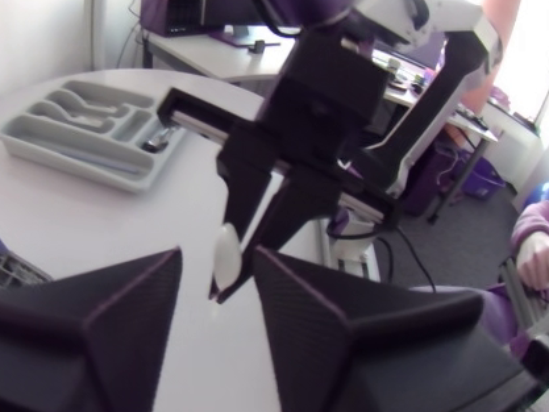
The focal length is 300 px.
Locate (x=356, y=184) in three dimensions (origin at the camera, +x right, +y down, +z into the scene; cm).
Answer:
(4.9, -1.2, 17.2)

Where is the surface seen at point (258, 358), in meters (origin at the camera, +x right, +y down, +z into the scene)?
(-0.012, 0.186, 0.331)

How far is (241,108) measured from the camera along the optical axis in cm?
75.5

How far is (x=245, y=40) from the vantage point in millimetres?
1280

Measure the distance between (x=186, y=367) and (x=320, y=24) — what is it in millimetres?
351

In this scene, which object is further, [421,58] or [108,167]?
[421,58]

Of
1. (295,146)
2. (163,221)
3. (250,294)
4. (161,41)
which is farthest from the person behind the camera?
(161,41)

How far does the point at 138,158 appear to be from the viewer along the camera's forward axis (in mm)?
482

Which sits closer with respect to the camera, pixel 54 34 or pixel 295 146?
pixel 295 146

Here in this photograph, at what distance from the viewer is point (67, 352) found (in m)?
0.034

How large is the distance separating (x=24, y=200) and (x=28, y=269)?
26.2cm

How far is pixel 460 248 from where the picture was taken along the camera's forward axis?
1.767m

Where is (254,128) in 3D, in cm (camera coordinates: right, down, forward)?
(-1.0, -4.1, 15.5)

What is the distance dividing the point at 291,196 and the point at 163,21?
50.43 inches

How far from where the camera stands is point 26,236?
328 mm

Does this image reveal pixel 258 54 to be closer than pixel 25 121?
No

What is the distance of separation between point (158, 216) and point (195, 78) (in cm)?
58.2

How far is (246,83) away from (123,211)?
0.812 m

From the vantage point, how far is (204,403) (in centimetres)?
27.4

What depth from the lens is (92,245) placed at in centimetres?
36.4

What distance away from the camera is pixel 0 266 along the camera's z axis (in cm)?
18.5

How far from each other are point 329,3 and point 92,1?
870mm

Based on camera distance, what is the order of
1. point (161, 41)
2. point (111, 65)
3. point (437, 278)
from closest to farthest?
point (161, 41), point (111, 65), point (437, 278)
